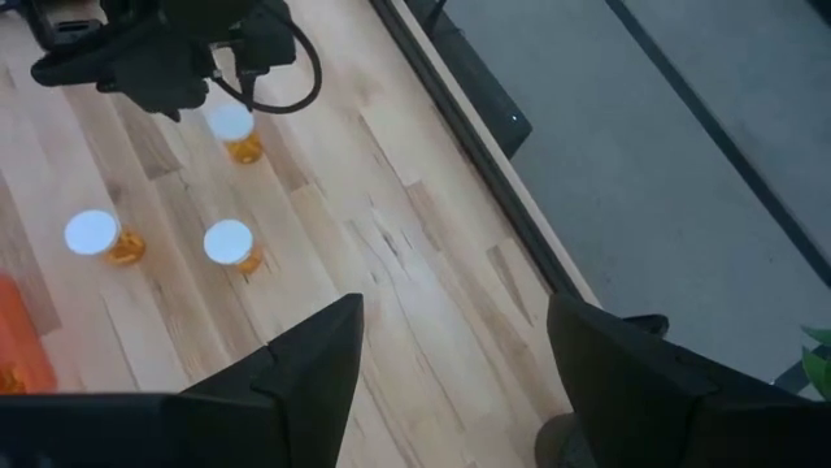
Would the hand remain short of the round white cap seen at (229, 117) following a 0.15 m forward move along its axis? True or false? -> true
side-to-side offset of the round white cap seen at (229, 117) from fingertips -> left 8.3 in
